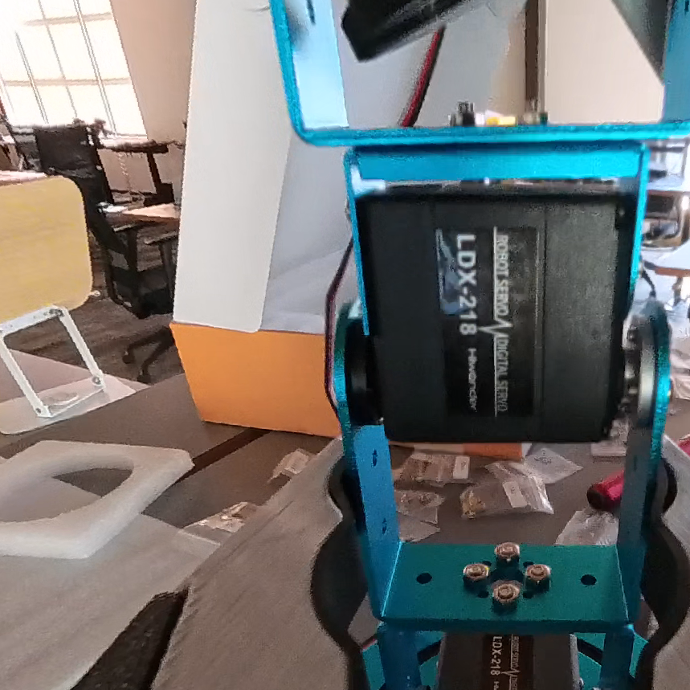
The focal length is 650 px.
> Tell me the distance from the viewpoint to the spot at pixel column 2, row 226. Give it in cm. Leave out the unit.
128.3
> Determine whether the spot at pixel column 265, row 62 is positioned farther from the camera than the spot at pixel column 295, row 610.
yep
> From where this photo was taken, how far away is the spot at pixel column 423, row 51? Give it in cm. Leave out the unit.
65.9
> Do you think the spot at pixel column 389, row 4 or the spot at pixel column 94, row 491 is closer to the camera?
spot at pixel column 389, row 4
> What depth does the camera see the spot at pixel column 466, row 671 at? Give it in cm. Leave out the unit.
15.9
